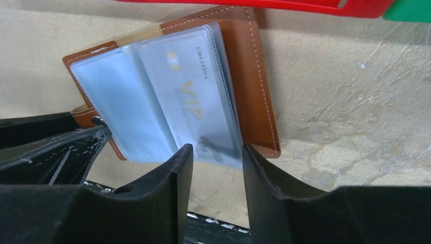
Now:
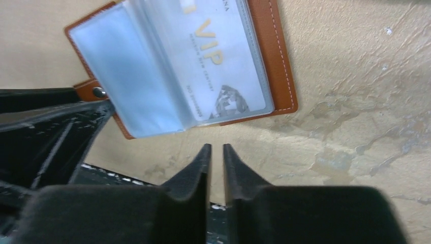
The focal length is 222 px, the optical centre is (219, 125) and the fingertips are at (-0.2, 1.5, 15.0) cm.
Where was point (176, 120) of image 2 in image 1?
[166, 148]
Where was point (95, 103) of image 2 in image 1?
[92, 130]
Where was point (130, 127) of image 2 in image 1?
[124, 150]
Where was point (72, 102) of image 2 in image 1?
[69, 130]
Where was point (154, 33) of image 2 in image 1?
[148, 79]
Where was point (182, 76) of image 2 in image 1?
[169, 118]
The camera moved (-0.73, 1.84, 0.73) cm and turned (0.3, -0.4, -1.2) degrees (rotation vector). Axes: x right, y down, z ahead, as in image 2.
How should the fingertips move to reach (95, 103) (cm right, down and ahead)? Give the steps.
In image 1: (92, 130)
Lens distortion: small
Without the rotation = (92, 130) rotated by (-0.3, 0.4, 1.2) degrees = (94, 129)
Parallax in y = 129 − 103 = 26 px
Pixels from centre = 129 − 125 = 4 px
Depth = (focal length × move down − pixels from centre × move ahead) / parallax = (222 × 1.84 − 4 × 0.73) / 26 = (408.48 − 2.92) / 26 = 405.56 / 26 = 15.6 cm
Right of the camera = (x − centre x) × depth / focal length = (95 − 219) × 15.6 / 222 = -8.7 cm
Down from the camera = (y − centre y) × depth / focal length = (103 − 125) × 15.6 / 222 = -1.5 cm
Offset = (right, down, depth) − fingertips = (-8.7, -1.5, 15.6) − (-0.2, 1.5, 15.0) = (-8.5, -3.0, 0.6) cm
Would closing now pinch that exact spot? no
